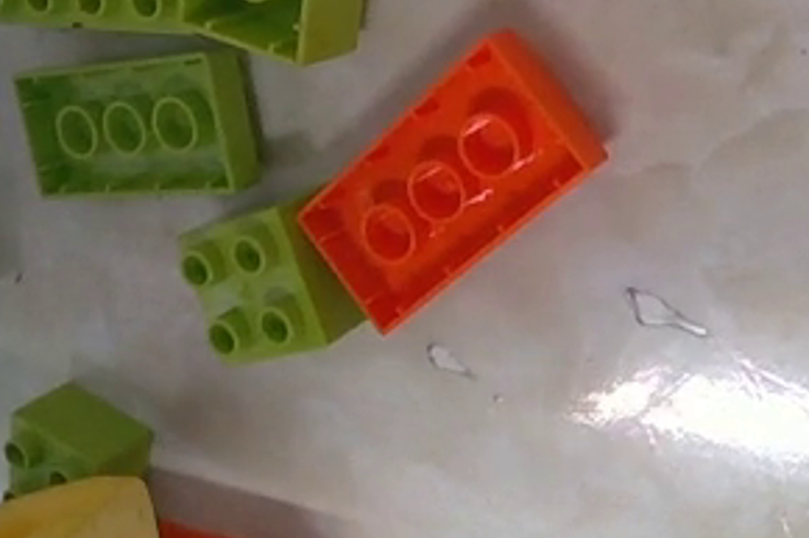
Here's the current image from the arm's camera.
Operator: If the camera were level and pointing due south, would the loose legos be toward the east or west?
Robot: east
Operator: If I push the loose legos from its left side, will it move toward the centre or away from the centre of the photo?
Robot: toward the centre
